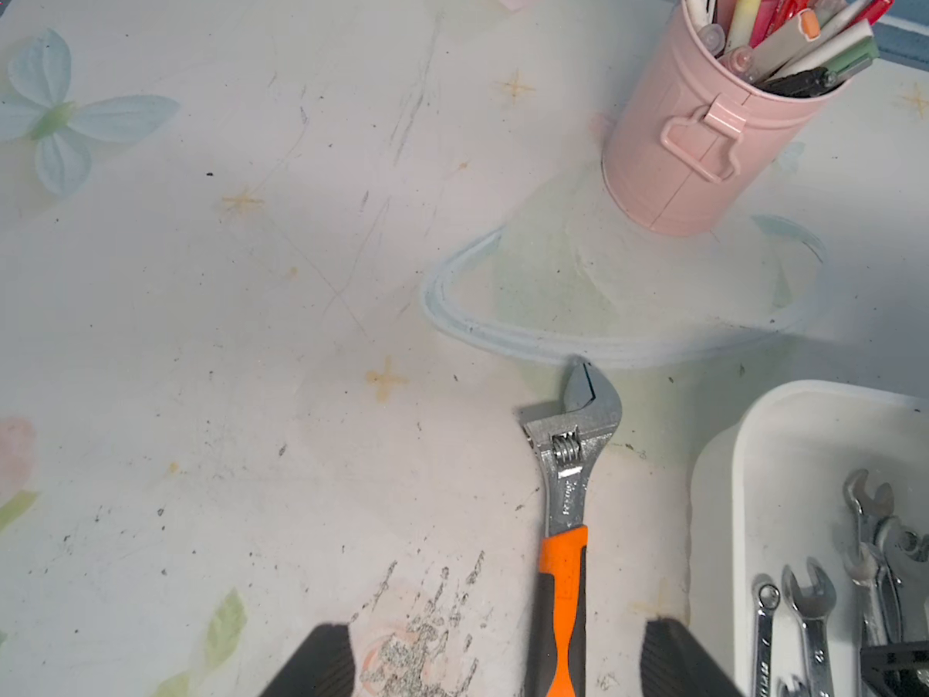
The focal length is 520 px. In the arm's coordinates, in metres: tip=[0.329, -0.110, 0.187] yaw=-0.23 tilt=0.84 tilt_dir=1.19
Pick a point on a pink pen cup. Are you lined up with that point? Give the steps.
Pink pen cup: at (700, 132)
Where the gripper would land if it went straight down: (439, 567)
Error right in the image: about 0.121 m
Error up in the image: about 0.196 m
Image right, in the arm's axes = (cos(yaw), sin(yaw)) = (cos(-0.23), sin(-0.23)) = (0.974, -0.228)
Image up, in the arm's axes = (-sin(yaw), cos(yaw)) = (0.228, 0.974)
Move = error right * image right + error up * image up = 0.121 * (0.974, -0.228) + 0.196 * (0.228, 0.974) = (0.163, 0.163) m
Goal = tip + move = (0.329, -0.110) + (0.163, 0.163) = (0.492, 0.053) m
Distance to move = sqrt(0.163^2 + 0.163^2) = 0.231 m
Lined up (within 0.02 m)? 0.231 >= 0.02, so no
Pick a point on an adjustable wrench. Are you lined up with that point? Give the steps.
Adjustable wrench: at (566, 438)
Where the gripper would land if it went straight down: (439, 567)
Error right in the image: about 0.065 m
Error up in the image: about 0.059 m
Image right, in the arm's axes = (cos(yaw), sin(yaw)) = (cos(-0.23), sin(-0.23)) = (0.974, -0.228)
Image up, in the arm's axes = (-sin(yaw), cos(yaw)) = (0.228, 0.974)
Move = error right * image right + error up * image up = 0.065 * (0.974, -0.228) + 0.059 * (0.228, 0.974) = (0.077, 0.043) m
Goal = tip + move = (0.329, -0.110) + (0.077, 0.043) = (0.406, -0.067) m
Distance to move = sqrt(0.077^2 + 0.043^2) = 0.088 m
Lined up (within 0.02 m)? 0.088 >= 0.02, so no
